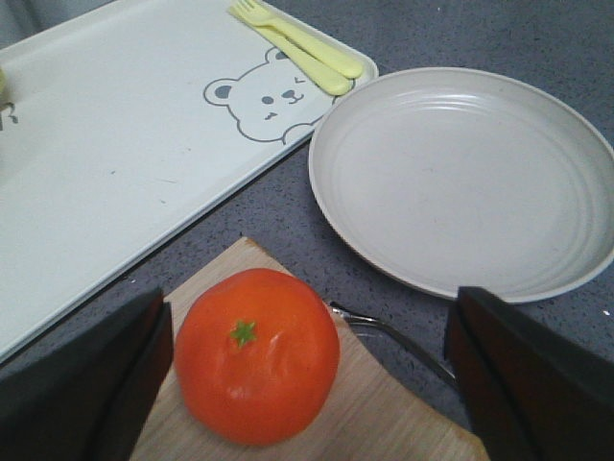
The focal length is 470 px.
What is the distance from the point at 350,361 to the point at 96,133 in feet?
0.809

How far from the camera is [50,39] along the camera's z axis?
41.1 cm

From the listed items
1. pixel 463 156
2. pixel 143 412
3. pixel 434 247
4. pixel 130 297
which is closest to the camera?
pixel 143 412

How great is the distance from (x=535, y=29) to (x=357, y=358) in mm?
382

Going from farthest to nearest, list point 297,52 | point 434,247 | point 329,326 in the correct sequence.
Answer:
point 297,52
point 434,247
point 329,326

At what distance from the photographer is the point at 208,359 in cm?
18.6

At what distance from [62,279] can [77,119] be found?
0.455 ft

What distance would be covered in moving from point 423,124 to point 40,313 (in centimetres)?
27.8

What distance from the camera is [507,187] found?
325mm

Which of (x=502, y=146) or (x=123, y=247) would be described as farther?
(x=502, y=146)

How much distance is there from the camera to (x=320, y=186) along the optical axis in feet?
0.980

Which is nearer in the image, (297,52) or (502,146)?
(502,146)

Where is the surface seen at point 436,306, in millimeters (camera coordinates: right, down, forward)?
(74, 54, 270)

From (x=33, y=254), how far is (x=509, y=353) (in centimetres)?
28.2

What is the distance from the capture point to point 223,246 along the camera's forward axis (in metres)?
0.292

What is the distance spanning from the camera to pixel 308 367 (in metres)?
0.187

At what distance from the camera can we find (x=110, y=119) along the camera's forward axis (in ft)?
1.174

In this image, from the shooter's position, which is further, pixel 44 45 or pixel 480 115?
pixel 44 45

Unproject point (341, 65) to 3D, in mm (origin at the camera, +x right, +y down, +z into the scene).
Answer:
(28, -120, 392)

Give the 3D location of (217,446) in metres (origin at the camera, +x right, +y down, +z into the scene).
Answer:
(-0.040, 0.104, 0.211)

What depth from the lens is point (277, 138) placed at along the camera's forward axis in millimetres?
348

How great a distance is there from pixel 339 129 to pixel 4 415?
297 millimetres

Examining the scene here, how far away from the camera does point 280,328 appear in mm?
187
